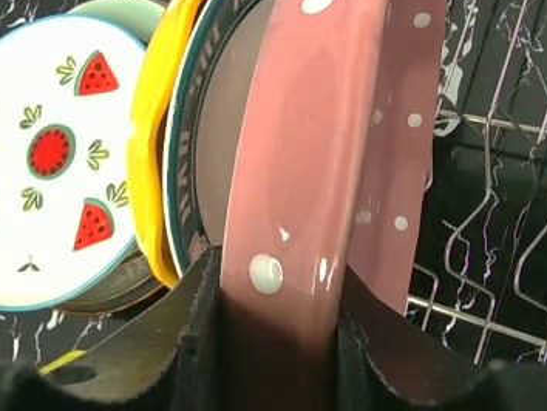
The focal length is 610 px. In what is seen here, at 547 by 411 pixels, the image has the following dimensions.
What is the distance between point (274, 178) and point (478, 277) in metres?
0.27

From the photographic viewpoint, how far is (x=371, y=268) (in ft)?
0.67

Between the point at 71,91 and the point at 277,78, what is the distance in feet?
1.14

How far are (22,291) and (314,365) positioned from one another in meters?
0.33

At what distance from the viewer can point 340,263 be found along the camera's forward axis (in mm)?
102

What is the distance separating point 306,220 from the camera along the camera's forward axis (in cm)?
10.2

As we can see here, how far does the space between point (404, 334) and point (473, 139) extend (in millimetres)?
299

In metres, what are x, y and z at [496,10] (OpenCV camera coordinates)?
(0.142, -0.125, 0.379)

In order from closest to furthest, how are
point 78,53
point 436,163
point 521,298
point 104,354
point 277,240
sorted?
point 104,354 < point 277,240 < point 521,298 < point 436,163 < point 78,53

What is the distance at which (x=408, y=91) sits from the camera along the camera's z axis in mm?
205

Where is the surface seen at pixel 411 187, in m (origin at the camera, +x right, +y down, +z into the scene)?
(0.049, -0.006, 0.215)

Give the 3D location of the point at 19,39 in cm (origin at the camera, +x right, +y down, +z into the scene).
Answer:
(-18.4, -12.0, 43.2)

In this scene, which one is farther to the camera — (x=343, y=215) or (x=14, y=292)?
(x=14, y=292)

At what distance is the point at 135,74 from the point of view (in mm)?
398

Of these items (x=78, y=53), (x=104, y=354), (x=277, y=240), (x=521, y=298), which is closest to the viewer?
(x=104, y=354)

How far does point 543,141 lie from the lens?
1.143 ft

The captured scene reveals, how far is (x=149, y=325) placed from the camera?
96mm

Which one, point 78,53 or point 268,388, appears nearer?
point 268,388

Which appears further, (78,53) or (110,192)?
(78,53)

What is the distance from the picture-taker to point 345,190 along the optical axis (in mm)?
100

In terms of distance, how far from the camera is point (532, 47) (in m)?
0.36

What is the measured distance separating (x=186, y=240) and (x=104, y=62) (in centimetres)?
23.5

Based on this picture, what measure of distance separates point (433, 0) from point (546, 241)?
19.4 centimetres
